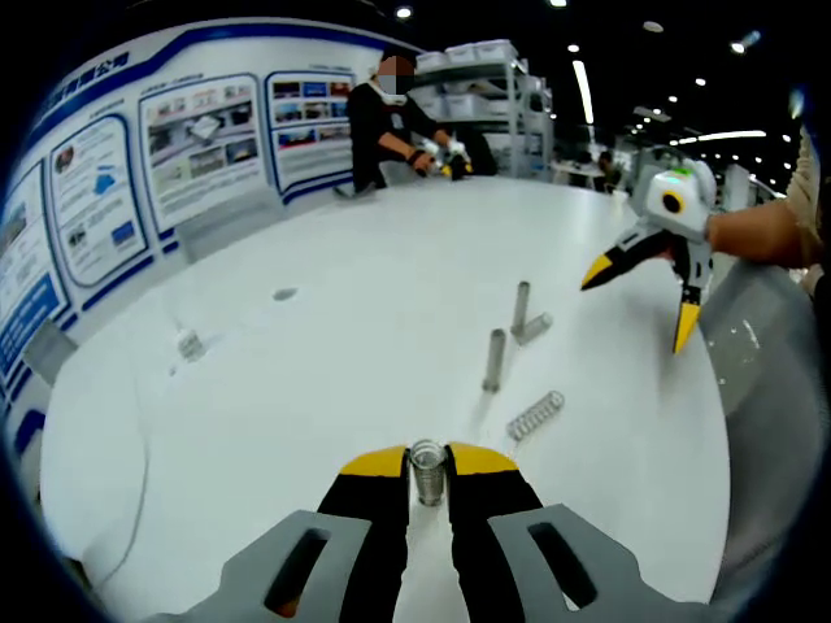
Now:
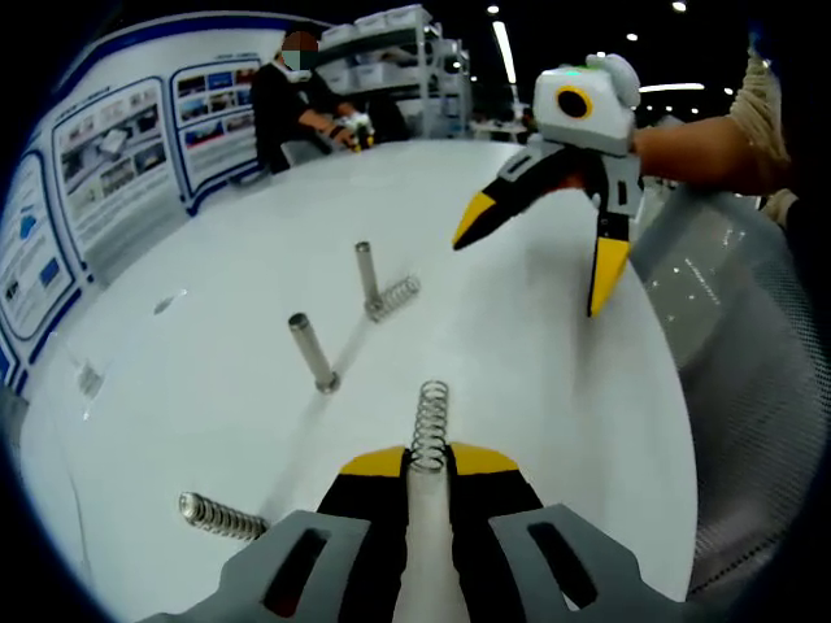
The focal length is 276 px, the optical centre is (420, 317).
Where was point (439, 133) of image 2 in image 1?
[524, 170]
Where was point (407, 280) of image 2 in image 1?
[542, 316]
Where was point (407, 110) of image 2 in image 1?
[493, 144]
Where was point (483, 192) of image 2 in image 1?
[605, 255]
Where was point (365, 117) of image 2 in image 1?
[461, 146]
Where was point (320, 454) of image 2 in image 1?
[488, 438]
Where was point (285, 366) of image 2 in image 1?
[447, 369]
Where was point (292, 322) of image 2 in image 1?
[494, 334]
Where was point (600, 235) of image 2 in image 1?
[683, 301]
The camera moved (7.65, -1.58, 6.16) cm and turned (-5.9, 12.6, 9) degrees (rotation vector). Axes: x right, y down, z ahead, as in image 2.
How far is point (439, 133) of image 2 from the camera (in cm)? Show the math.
In image 1: (524, 170)
Lens distortion: too large to triangulate
Estimated depth: about 255.5 cm
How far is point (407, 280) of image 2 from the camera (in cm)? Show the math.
In image 1: (542, 316)
Lens distortion: too large to triangulate
Estimated depth: about 23.9 cm
